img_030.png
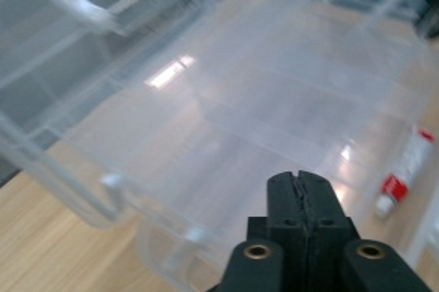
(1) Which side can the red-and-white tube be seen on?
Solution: right
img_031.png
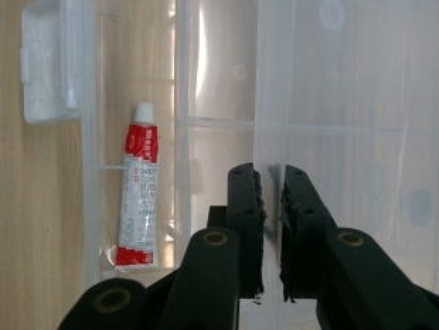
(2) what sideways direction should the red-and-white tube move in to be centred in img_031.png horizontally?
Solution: right
